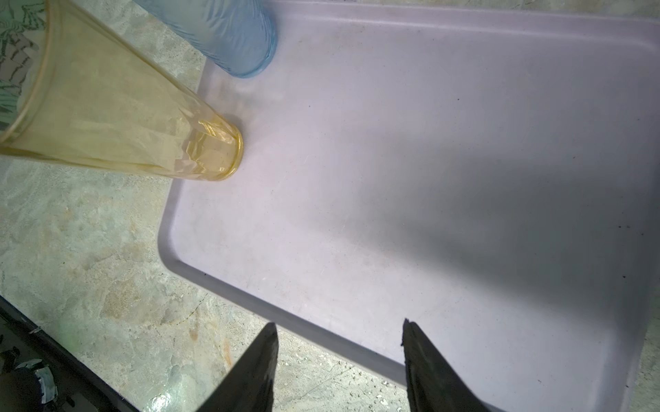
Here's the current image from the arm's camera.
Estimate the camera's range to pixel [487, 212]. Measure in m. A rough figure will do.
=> About 0.17 metres.
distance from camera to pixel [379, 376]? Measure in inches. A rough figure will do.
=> Approximately 7 inches.
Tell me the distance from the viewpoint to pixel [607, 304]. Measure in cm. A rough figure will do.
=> Estimated at 15 centimetres.
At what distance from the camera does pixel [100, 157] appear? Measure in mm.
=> That's 129 millimetres.
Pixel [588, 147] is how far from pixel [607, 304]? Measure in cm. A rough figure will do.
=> Roughly 10 centimetres.
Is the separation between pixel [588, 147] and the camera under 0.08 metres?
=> no
